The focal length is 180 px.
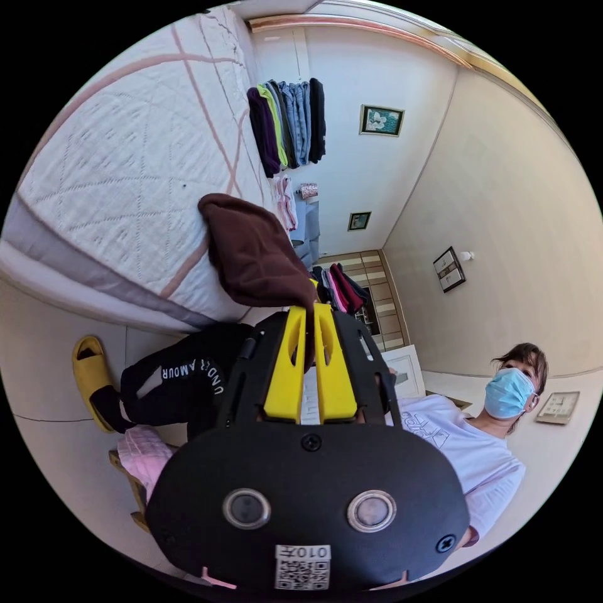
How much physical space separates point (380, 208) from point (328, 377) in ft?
14.643

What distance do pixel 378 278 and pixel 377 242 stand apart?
1.100 m

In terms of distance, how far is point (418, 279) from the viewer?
3605 mm

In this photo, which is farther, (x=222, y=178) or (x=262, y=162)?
(x=262, y=162)

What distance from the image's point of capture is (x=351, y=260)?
205.13 inches

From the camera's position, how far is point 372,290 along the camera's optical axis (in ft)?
16.304

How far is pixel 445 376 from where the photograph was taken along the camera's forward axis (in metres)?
2.881

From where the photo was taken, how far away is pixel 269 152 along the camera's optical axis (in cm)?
58.8

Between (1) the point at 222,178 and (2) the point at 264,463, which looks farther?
(1) the point at 222,178

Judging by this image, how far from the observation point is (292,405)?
0.210 ft

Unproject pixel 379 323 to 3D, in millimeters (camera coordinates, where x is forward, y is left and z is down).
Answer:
(4807, -2205, 459)

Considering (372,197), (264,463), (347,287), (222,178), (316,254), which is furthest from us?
(316,254)

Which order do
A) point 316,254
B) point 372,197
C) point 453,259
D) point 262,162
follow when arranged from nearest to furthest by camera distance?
1. point 262,162
2. point 453,259
3. point 372,197
4. point 316,254

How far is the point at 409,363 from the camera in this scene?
2638 millimetres

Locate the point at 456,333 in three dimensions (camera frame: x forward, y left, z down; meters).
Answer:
(2.603, -2.943, 0.499)

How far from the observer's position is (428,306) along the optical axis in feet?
11.234

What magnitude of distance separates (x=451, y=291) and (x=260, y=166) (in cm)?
358.4

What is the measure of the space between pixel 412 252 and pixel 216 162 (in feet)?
14.674

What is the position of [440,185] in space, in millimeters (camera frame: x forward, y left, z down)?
(2063, -2414, -2137)

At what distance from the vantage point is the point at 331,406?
0.207 feet

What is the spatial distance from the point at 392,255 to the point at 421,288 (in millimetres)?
1448

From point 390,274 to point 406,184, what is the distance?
2684 millimetres

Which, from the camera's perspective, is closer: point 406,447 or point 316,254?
point 406,447
